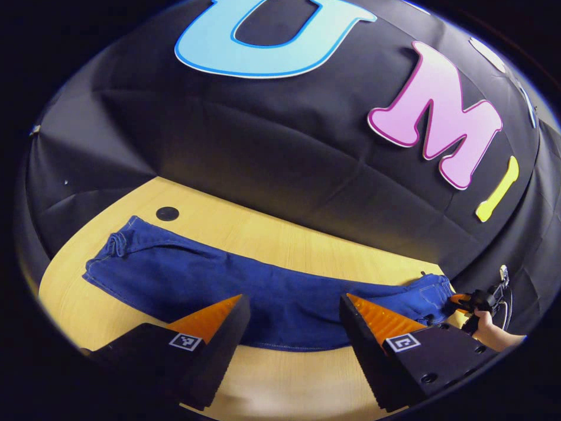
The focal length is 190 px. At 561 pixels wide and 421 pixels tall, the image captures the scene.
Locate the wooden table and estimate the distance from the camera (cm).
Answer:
(298, 245), 44.7 cm

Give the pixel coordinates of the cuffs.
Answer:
(116, 248)

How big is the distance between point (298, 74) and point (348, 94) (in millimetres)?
87

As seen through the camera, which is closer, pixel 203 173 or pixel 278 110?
pixel 278 110

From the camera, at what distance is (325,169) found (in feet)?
1.149

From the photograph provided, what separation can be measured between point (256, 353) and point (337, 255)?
0.335 m

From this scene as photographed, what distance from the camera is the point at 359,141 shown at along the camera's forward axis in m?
0.292

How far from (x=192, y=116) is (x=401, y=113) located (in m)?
0.378

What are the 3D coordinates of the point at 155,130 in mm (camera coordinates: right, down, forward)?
(-286, -201, 320)

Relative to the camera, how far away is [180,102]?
0.268 meters

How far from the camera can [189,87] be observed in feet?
0.796

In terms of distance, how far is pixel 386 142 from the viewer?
281 millimetres

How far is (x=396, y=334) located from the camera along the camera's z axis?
0.066 metres

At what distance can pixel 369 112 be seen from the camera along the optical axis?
9.75 inches

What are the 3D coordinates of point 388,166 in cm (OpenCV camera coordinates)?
(20.8, -9.9, 31.6)

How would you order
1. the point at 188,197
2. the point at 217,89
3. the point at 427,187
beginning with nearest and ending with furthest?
1. the point at 217,89
2. the point at 427,187
3. the point at 188,197

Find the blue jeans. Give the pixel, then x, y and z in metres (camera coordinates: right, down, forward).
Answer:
[250,290], at (-0.053, 0.153, 0.293)

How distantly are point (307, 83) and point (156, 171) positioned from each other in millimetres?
432

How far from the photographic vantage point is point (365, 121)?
262 mm
